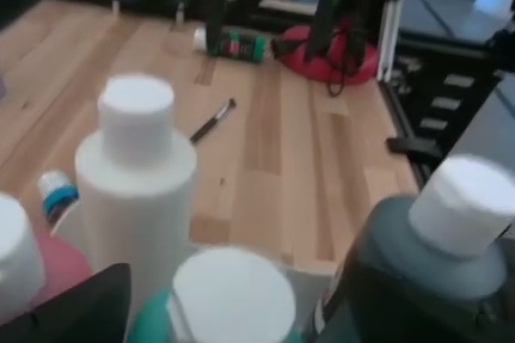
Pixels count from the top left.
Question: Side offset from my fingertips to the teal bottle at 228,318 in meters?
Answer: left by 0.007m

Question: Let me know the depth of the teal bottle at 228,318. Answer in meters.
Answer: 0.078m

